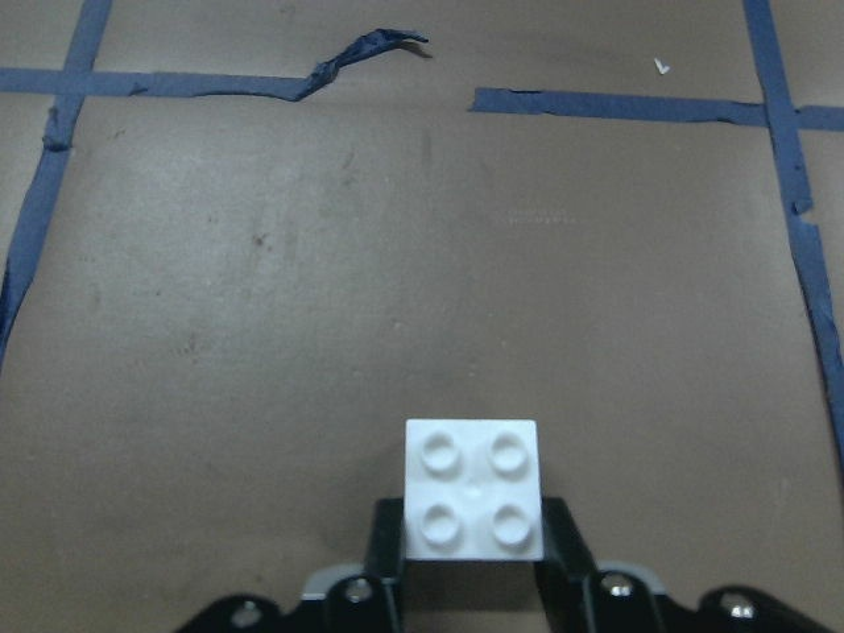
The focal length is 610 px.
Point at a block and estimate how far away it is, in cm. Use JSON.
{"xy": [472, 501], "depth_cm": 14.2}
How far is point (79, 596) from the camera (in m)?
0.154
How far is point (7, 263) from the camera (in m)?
0.185
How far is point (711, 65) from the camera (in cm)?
21.8
